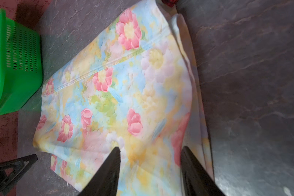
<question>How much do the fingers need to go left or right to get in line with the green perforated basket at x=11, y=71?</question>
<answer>left: 36.2 centimeters</answer>
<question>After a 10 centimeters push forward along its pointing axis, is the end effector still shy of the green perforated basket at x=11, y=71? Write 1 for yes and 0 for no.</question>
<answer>1</answer>
